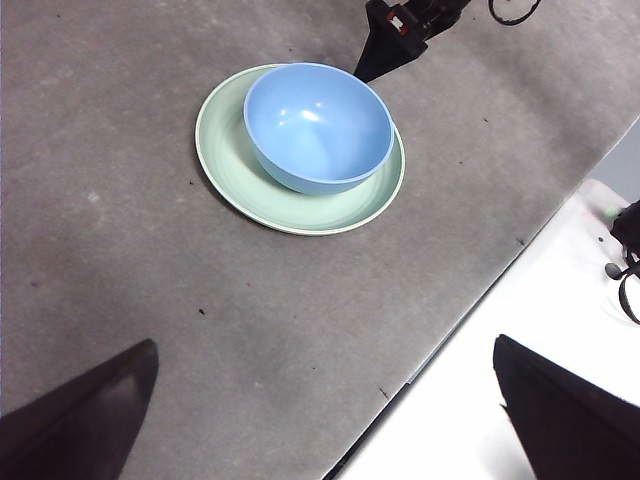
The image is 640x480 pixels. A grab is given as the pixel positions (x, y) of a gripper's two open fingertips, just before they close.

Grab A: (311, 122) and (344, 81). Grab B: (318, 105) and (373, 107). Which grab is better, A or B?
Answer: A

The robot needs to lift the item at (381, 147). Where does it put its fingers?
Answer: [[226, 137], [295, 125]]

